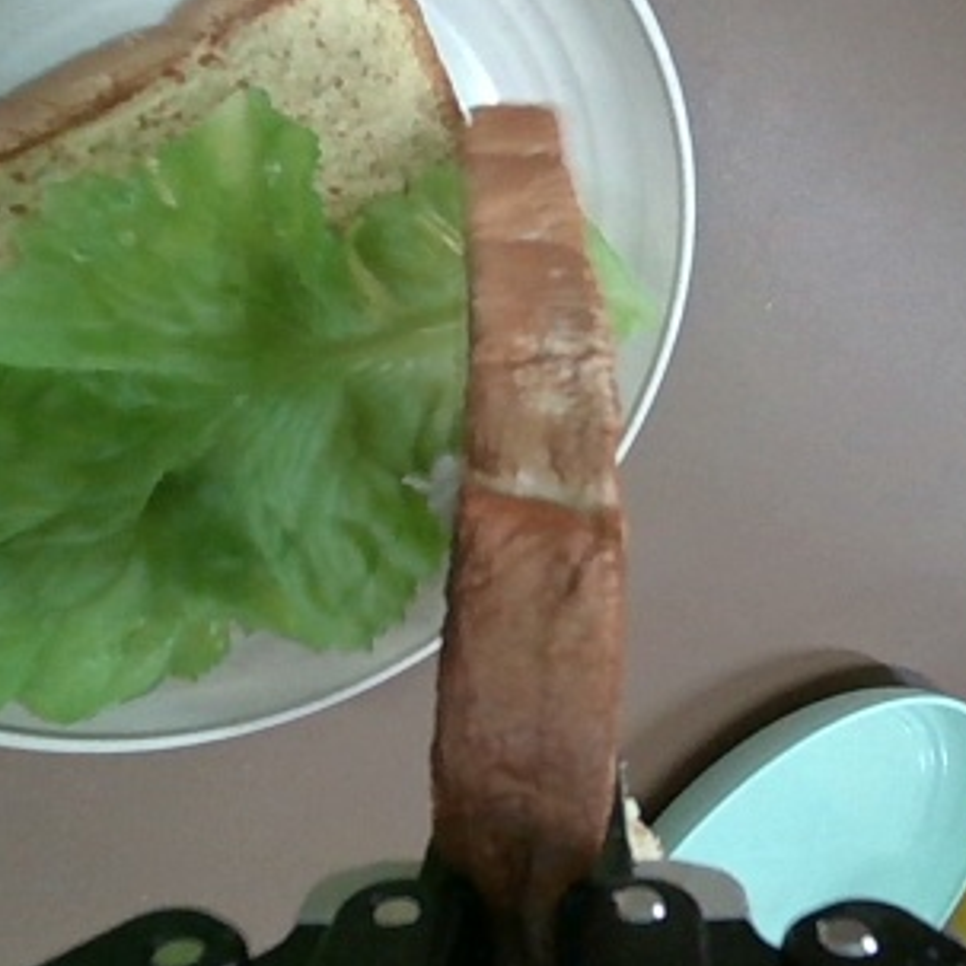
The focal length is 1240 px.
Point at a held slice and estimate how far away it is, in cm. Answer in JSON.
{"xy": [530, 620], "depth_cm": 12.0}
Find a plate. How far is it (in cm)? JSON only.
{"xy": [578, 43], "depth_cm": 26.6}
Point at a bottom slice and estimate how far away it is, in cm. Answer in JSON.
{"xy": [180, 125], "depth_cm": 21.4}
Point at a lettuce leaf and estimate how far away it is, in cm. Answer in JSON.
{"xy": [132, 416], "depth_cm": 21.4}
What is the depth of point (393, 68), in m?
0.237
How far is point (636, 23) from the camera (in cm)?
26.6
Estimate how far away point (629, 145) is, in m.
0.284
